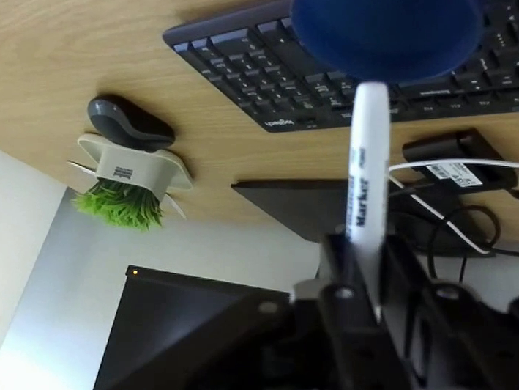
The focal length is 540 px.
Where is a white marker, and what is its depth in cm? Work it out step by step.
Location: (369, 160)
Edge pixels: (348, 196), (387, 198)
Size in the image = √((387 - 348)² + (198 - 196)²) = 39 px
True size ≈ 1.2 cm
Depth = focal length · true size / size in the image = 540 · 1.2 / 39 = 16.6 cm
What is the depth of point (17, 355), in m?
1.16
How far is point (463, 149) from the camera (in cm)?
44.2
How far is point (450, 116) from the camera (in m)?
0.40
